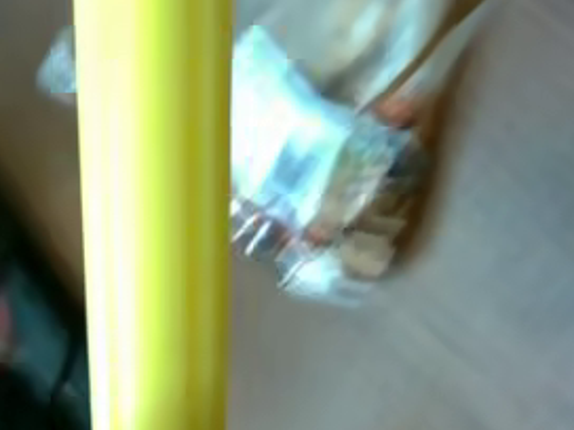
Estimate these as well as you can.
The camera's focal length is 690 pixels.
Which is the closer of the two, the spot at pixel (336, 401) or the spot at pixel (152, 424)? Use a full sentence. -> Comparing the spot at pixel (336, 401) with the spot at pixel (152, 424), the nearer to the camera is the spot at pixel (152, 424).
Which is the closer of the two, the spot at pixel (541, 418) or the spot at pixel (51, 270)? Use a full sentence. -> Comparing the spot at pixel (541, 418) with the spot at pixel (51, 270), the nearer to the camera is the spot at pixel (541, 418).
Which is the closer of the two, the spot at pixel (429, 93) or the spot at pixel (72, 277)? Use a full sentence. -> Comparing the spot at pixel (429, 93) with the spot at pixel (72, 277), the nearer to the camera is the spot at pixel (429, 93).
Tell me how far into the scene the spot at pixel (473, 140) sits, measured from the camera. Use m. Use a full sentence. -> Measured from the camera, the spot at pixel (473, 140) is 0.200 m away.
